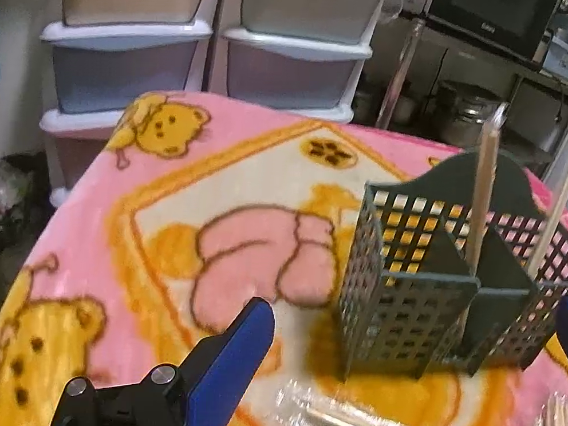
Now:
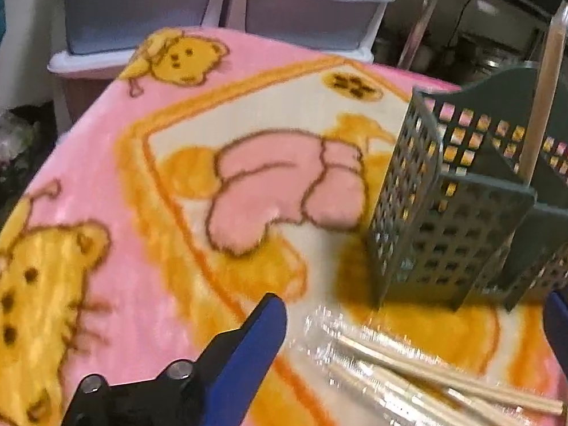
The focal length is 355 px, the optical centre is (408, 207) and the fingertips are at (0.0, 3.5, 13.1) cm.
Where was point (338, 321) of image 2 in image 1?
[307, 394]
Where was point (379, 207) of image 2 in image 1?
[344, 288]
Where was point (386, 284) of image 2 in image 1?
[349, 360]
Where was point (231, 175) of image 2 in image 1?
[211, 255]
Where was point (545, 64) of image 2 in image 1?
[482, 159]
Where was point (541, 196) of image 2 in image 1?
[486, 281]
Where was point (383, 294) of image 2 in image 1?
[348, 368]
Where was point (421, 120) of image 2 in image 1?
[369, 220]
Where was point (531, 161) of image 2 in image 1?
[475, 249]
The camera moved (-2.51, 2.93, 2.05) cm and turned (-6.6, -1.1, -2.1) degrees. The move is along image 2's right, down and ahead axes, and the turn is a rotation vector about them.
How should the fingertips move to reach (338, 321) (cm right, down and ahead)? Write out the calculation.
Match in image 1: (307, 394)
Lens distortion: too large to triangulate
Estimated depth ≈ 20.4 cm
Right of the camera ≈ -4.3 cm
Down from the camera ≈ 6.9 cm
Offset = (right, down, depth) - fingertips = (-4.3, 6.9, 20.4) - (0.0, 3.5, 13.1) = (-4.3, 3.4, 7.3) cm
Is that point where the fingertips would close? no
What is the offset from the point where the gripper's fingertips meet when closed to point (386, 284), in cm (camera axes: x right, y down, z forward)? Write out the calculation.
Match in image 1: (349, 360)
Lens distortion: too large to triangulate
Estimated depth ≈ 21.1 cm
Right of the camera = (x - centre x) * depth / focal length = (386 - 408) * 21.1 / 355 = -1.3 cm
Down from the camera = (y - centre y) * depth / focal length = (284 - 207) * 21.1 / 355 = 4.6 cm
Offset = (right, down, depth) - fingertips = (-1.3, 4.6, 21.1) - (0.0, 3.5, 13.1) = (-1.3, 1.1, 8.0) cm
Is that point where the fingertips would close? no
